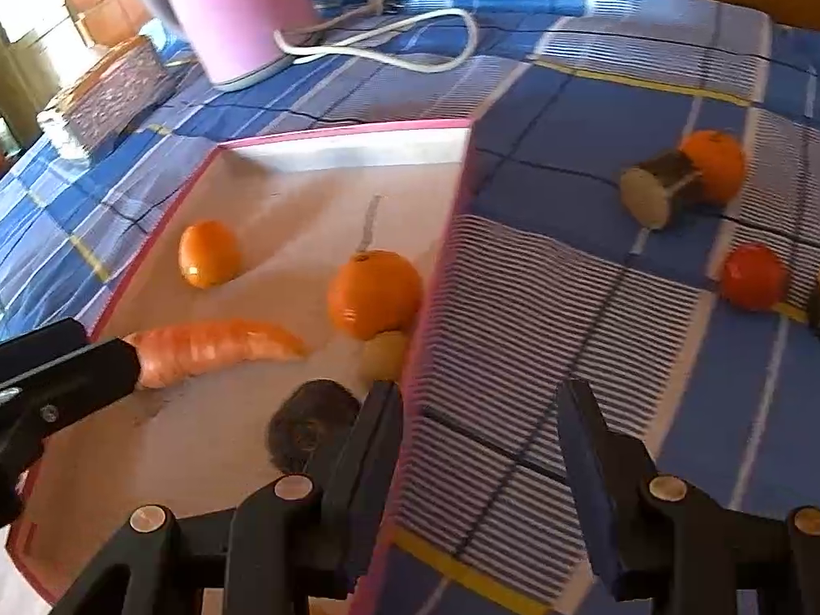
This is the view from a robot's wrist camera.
- Which is safer from a crop that removes the bottom part of the photo, the red tomato located at (753, 277) or the large orange located at (717, 156)?
- the large orange
- In a horizontally flipped copy of this photo, which side of the small orange located at (375, 292) would the red tomato located at (753, 277) be on: left or right?
- left
- In this photo, which way should my eyes move to go from the red tomato located at (753, 277) to the small orange located at (375, 292), right or left?
- left
